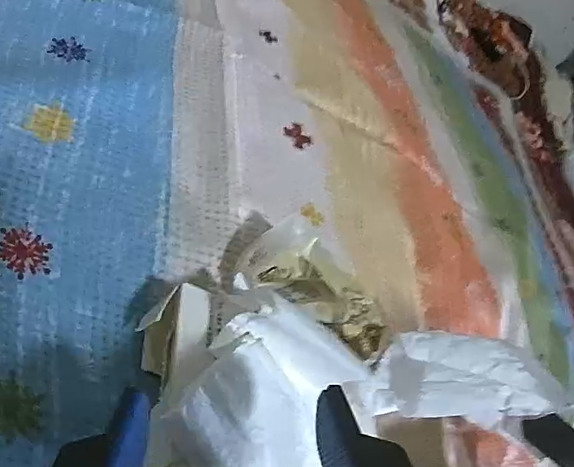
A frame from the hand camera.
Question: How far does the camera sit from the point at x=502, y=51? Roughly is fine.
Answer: Approximately 0.98 meters.

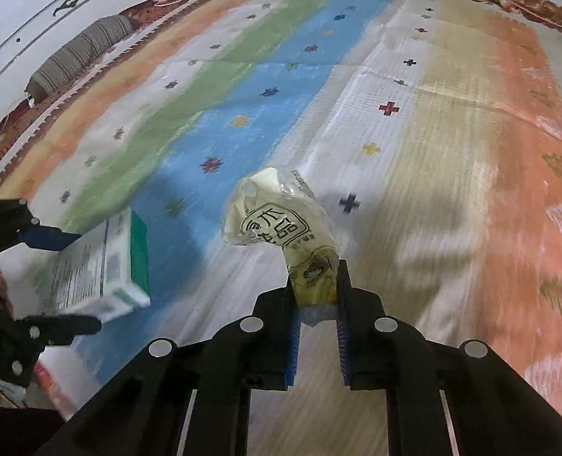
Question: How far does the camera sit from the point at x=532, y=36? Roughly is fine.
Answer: Approximately 0.31 meters.

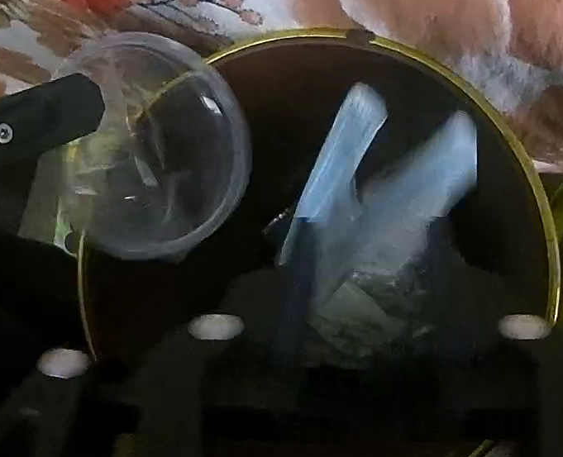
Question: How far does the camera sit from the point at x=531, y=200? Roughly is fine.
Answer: Approximately 0.20 meters.

